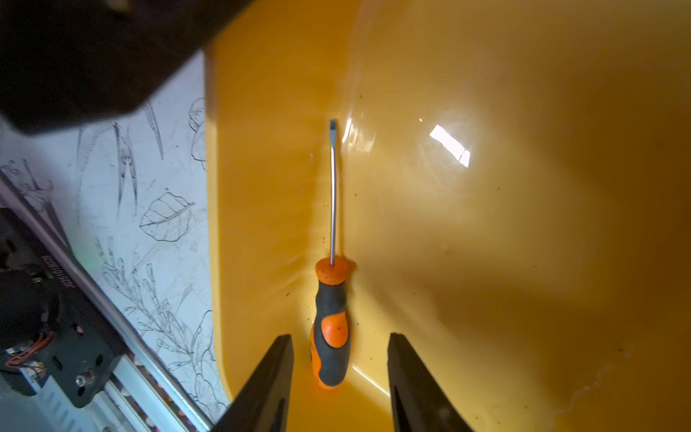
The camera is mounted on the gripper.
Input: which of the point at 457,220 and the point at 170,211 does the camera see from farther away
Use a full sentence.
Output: Of the point at 457,220 and the point at 170,211, the more distant from the viewpoint is the point at 170,211.
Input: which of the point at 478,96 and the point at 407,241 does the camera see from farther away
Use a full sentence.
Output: Of the point at 478,96 and the point at 407,241, the more distant from the viewpoint is the point at 407,241.
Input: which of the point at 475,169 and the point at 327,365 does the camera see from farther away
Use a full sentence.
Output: Of the point at 475,169 and the point at 327,365, the more distant from the viewpoint is the point at 327,365.
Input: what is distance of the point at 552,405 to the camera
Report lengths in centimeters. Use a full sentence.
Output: Seen from the camera, the point at 552,405 lies at a depth of 11.2 centimetres.
